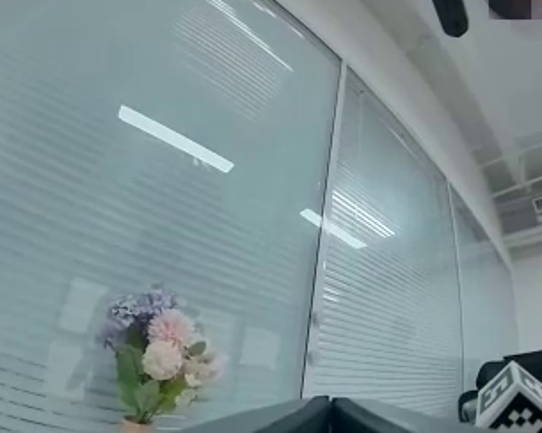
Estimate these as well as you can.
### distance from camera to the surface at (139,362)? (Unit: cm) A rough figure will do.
It's 32 cm away.

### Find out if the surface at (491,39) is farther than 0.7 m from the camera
yes

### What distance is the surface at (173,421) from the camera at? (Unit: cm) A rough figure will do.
The camera is 40 cm from the surface at (173,421).

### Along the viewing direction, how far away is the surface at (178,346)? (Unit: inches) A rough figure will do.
Close to 12 in.

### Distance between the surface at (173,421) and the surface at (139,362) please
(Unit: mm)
Close to 190 mm.

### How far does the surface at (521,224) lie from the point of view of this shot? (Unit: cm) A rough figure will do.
Approximately 240 cm.

